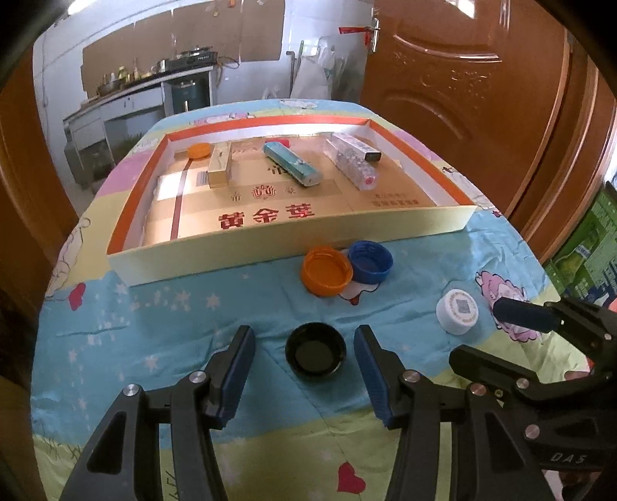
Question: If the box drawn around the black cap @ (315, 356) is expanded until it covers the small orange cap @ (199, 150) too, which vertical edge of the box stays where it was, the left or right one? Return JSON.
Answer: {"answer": "right"}

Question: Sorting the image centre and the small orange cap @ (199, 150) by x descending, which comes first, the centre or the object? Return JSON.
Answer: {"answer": "the centre"}

